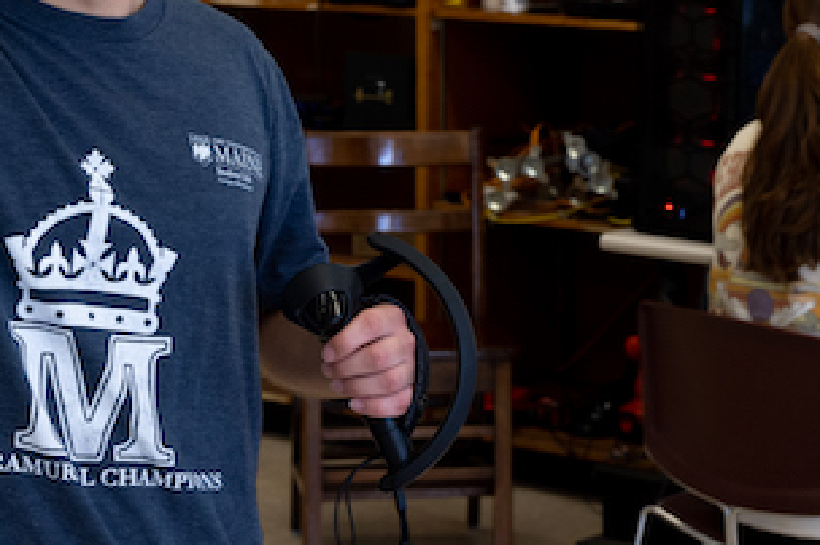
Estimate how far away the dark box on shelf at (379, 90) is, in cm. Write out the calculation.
Endpoints: (379, 52), (379, 129)
Physical span ≈ 18.2 cm
Span in the image = 129 − 52 = 77 px
Focal length ≈ 1950 px
Depth = focal length × physical span ÷ span in the image = 1950 × 18.2 ÷ 77 = 460.9 cm
